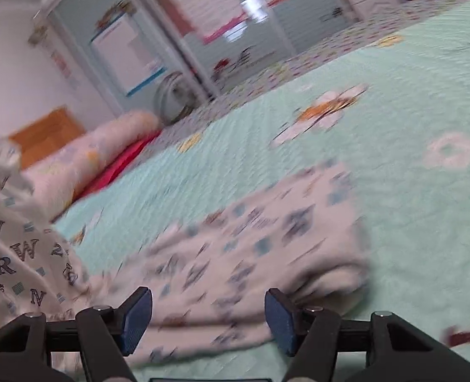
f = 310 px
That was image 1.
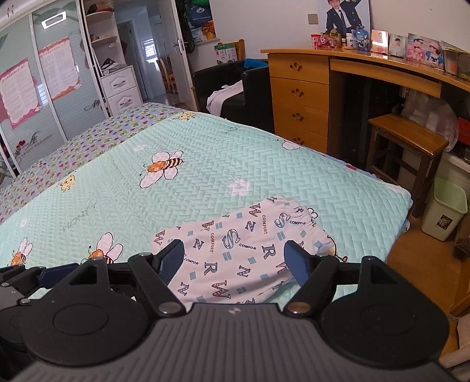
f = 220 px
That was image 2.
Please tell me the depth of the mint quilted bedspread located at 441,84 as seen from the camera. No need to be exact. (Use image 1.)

0.3 m

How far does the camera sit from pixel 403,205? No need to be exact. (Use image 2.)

0.3 m

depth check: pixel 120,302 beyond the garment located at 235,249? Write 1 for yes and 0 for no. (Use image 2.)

0

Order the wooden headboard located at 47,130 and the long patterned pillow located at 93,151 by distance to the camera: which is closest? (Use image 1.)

The long patterned pillow

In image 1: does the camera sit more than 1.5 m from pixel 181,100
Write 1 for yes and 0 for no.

1

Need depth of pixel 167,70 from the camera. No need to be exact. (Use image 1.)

2.4 m

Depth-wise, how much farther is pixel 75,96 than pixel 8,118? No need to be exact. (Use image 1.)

0.6 m

